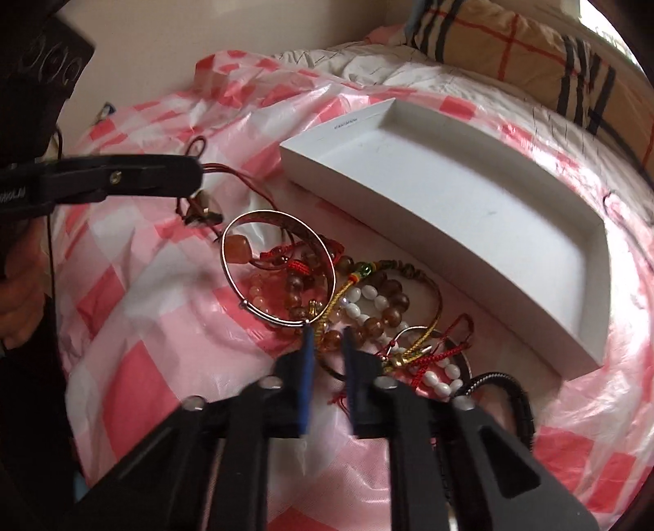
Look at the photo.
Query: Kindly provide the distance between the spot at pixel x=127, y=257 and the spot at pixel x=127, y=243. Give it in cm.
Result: 1.5 centimetres
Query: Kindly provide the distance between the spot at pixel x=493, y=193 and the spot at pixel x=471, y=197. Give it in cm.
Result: 3.1 centimetres
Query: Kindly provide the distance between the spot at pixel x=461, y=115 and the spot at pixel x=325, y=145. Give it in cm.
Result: 28.6 centimetres
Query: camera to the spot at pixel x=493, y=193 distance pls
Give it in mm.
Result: 194 millimetres
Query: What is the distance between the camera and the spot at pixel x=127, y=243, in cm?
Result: 16.0 centimetres
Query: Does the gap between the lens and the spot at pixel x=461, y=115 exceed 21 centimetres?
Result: yes
